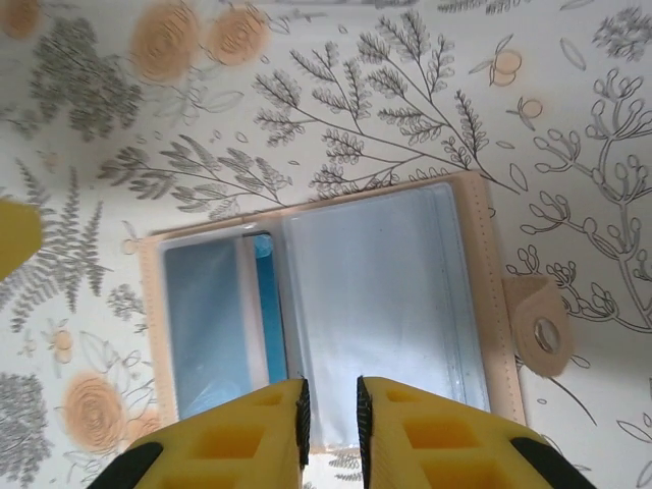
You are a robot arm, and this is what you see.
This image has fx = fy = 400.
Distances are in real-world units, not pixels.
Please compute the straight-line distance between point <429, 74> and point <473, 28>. Around 2.4 cm, point to point.
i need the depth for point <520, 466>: Roughly 5.5 cm from the viewpoint.
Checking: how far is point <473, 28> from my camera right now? Its depth is about 15.4 cm.
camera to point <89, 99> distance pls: 21.2 cm or so.
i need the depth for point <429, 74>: I'd say 15.8 cm.
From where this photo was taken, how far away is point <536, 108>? About 14.6 cm.
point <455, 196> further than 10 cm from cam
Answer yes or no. yes
